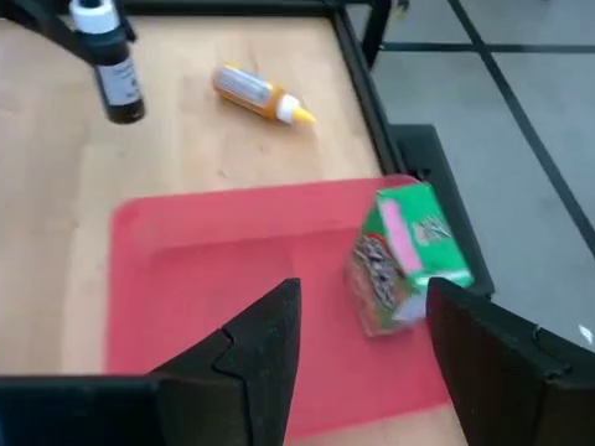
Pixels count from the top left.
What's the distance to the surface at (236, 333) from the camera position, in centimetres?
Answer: The depth is 7.3 centimetres.
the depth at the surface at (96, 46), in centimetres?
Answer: 29.4 centimetres.
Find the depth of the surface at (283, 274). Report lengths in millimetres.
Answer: That's 366 millimetres.
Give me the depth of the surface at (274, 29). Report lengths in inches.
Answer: The camera is 21.7 inches from the surface at (274, 29).
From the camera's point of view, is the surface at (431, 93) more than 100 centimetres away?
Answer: yes
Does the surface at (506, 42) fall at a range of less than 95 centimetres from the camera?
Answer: no
